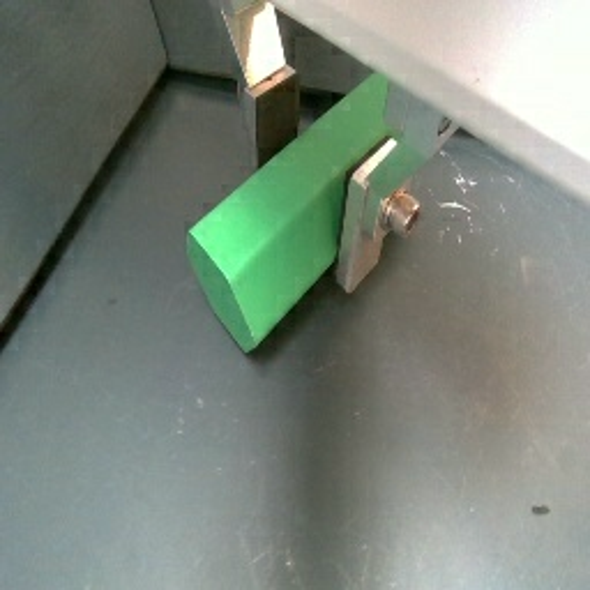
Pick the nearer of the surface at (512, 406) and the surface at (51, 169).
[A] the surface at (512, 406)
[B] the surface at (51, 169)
A
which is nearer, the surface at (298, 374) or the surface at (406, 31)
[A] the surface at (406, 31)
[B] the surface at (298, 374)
A
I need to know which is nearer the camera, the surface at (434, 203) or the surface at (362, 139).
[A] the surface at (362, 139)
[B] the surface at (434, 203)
A
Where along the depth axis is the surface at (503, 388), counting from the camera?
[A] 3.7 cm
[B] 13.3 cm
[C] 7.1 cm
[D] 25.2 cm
B
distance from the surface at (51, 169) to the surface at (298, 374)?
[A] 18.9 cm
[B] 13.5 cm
B
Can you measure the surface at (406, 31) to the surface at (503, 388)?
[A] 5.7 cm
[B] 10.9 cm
B
